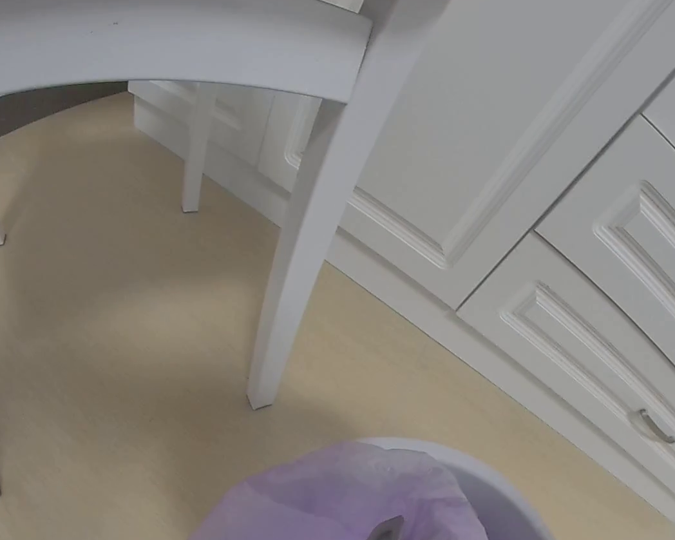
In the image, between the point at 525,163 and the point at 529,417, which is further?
the point at 529,417

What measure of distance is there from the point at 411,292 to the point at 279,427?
291mm

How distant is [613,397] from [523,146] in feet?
1.352

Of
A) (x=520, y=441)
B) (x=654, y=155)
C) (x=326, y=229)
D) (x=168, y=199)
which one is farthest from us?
(x=168, y=199)

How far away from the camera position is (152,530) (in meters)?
0.254

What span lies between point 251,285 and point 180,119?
374mm

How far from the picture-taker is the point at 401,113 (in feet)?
1.336

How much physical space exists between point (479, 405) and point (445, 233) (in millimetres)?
288

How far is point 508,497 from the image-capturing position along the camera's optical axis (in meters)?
0.144

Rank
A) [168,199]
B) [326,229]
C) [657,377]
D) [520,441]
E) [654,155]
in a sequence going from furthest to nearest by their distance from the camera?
[168,199], [520,441], [657,377], [654,155], [326,229]

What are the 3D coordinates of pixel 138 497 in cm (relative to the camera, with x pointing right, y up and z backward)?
(-21.9, -21.5, -27.3)

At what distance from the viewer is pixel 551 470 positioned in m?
0.422

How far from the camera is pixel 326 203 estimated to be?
19.7 cm

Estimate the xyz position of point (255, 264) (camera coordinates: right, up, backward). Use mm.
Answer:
(-132, 11, -550)

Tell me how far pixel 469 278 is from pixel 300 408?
0.294 meters

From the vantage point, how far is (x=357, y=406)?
1.385 ft

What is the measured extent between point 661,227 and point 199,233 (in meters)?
0.653

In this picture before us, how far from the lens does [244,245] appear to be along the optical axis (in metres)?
0.572

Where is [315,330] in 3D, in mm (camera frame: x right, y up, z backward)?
(-34, -88, -494)

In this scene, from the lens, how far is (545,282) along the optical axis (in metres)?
0.389

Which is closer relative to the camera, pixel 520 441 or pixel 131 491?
pixel 131 491

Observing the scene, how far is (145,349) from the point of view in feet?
1.294
